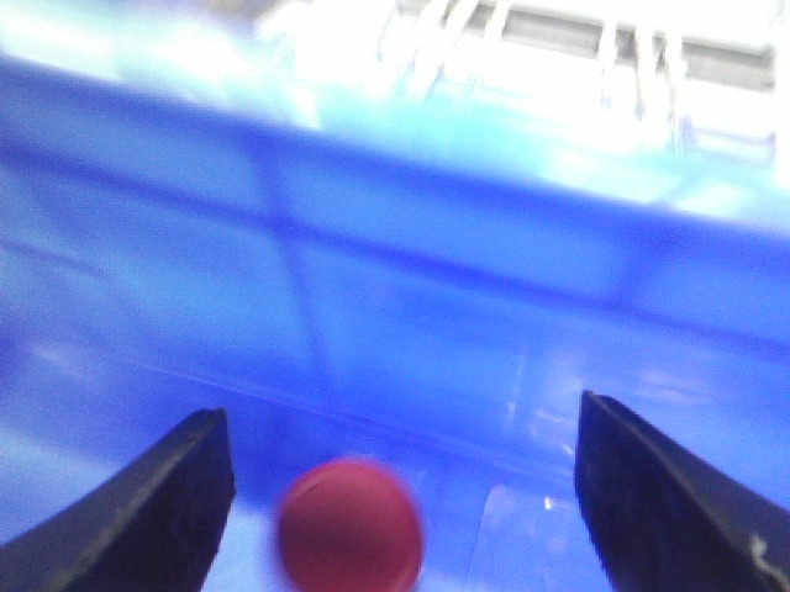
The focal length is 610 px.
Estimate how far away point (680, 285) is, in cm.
12.4
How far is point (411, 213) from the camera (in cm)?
12.7
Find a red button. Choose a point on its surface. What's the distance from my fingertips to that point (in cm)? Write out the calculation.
Where the fingertips would meet: at (407, 448), depth ≈ 11.7 cm
Red button: at (349, 537), depth ≈ 15.8 cm
Ahead = object depth - fingertip depth = 15.8 - 11.7 = 4.1 cm
Right of the fingertips ≈ -1.4 cm
Down from the fingertips ≈ 3.4 cm
Straight-line distance = √(ahead² + right² + down²) = √(4.1² + (-1.4)² + 3.4²) = 5.5 cm
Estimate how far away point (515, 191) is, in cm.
11.4
